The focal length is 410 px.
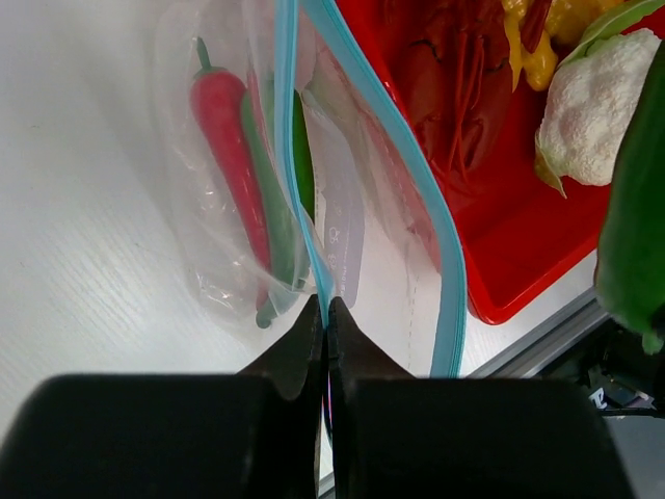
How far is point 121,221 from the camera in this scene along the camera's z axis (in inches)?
10.33

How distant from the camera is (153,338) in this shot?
287 millimetres

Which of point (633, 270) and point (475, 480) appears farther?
point (633, 270)

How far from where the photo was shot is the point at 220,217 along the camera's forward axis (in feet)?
0.918

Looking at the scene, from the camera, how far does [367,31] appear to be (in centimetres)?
21.3

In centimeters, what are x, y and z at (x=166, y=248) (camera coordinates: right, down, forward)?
(-11.4, -0.3, 27.6)

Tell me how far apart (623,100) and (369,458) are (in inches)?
13.54

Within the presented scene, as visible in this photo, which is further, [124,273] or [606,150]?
[606,150]

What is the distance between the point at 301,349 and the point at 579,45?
0.323 m

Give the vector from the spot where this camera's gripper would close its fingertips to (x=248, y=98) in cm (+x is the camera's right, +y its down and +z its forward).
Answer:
(-5.2, -11.8, 10.7)

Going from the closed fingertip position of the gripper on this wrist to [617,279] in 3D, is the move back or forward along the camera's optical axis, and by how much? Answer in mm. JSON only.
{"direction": "back", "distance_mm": 35}

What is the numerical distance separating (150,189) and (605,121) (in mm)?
322

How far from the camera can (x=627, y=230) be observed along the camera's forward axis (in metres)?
0.107

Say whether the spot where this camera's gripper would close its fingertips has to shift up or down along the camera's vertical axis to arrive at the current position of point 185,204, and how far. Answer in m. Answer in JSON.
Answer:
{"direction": "up", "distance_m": 0.052}

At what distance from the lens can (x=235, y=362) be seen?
31.2 centimetres

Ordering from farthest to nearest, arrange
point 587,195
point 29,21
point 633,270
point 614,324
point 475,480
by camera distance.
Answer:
point 614,324 > point 587,195 > point 29,21 > point 633,270 > point 475,480

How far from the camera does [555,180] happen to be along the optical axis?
0.999 ft

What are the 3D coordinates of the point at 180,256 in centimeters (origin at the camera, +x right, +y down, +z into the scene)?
(-10.7, 0.2, 28.0)

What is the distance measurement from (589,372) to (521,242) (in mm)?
225

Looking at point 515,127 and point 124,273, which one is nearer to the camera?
point 124,273

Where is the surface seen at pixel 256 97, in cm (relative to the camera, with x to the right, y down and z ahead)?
(-5.0, -10.0, 26.0)

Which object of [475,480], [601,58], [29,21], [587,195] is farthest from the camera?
[587,195]

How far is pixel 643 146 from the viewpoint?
0.319 feet

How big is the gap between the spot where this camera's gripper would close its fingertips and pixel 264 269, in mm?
153

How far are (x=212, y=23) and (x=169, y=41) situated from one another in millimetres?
28

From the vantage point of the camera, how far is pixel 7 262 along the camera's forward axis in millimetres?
246

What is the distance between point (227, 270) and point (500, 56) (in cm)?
24.4
